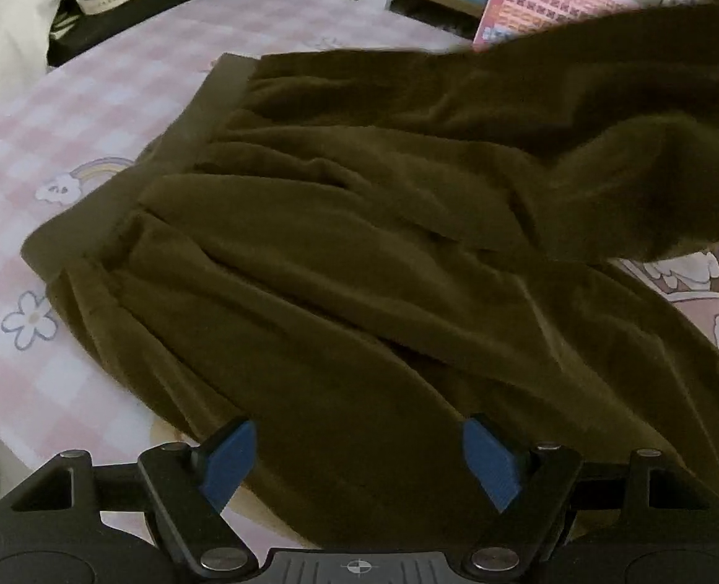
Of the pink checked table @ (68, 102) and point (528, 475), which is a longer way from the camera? the pink checked table @ (68, 102)
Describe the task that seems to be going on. The gripper seems to be handling or folding a garment laid on a table.
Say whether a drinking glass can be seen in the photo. No, none is visible.
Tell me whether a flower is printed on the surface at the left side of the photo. Yes, there is a white flower printed there.
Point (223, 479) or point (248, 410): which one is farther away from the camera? point (248, 410)
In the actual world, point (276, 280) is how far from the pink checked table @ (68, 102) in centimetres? 28.5 centimetres
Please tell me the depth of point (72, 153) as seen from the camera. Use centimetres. 28.6 centimetres
